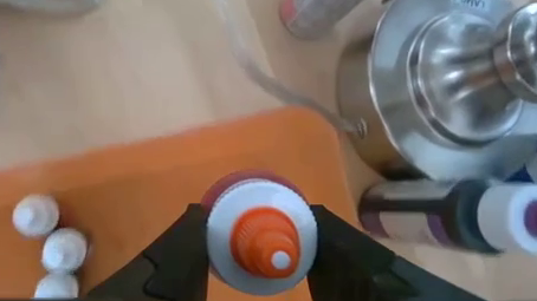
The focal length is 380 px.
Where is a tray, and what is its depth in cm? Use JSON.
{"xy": [136, 204], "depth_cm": 21.3}
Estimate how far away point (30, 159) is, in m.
0.202
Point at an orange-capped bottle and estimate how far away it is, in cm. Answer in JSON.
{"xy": [259, 233], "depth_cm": 8.5}
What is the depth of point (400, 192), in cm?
20.9
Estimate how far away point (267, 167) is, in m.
0.229
